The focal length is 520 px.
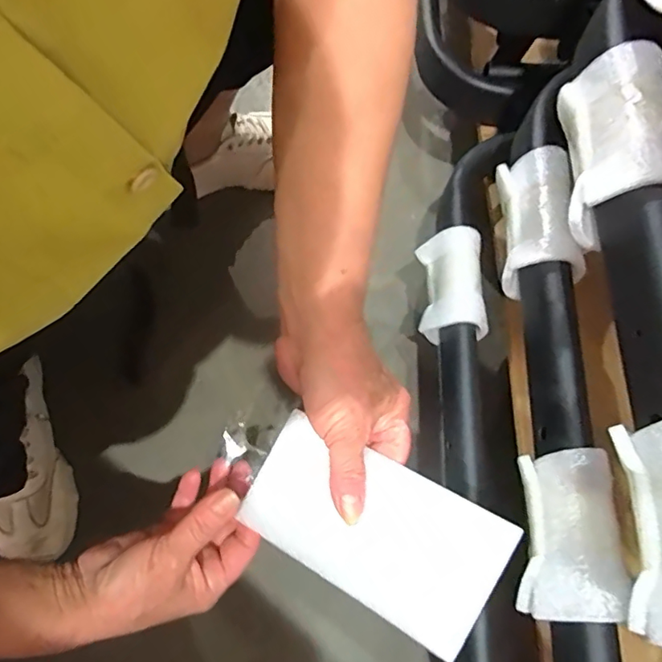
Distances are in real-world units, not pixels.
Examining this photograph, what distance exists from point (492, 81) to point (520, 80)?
0.03m

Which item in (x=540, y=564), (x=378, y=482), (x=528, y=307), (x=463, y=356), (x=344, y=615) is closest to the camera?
(x=540, y=564)

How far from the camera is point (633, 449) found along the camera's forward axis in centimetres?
21.9

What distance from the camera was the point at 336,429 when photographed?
28.4 cm

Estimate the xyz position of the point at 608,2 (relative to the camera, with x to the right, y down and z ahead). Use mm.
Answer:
(141, -167, 306)

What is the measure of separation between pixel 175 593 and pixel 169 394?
0.881ft

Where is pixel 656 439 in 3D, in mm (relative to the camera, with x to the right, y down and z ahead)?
(125, 43, 214)

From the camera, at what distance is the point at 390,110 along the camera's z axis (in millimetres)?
275

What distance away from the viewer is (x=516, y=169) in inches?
14.18

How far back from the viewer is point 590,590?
24.6 cm

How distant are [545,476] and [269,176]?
1.519 feet

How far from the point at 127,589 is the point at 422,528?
16.9cm

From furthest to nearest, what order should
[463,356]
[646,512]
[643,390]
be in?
[463,356] → [643,390] → [646,512]

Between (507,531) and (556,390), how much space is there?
0.08m

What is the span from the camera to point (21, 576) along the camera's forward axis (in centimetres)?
26.5

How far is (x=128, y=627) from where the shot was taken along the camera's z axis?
10.63 inches

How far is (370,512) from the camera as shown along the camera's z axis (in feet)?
0.99

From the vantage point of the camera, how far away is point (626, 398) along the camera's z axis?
0.25m

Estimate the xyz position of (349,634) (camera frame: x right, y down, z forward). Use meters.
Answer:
(0.017, 0.268, 0.444)

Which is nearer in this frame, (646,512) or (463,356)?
(646,512)

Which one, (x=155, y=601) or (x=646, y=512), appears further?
(x=155, y=601)

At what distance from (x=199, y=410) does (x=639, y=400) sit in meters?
0.39

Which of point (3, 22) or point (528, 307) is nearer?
point (3, 22)
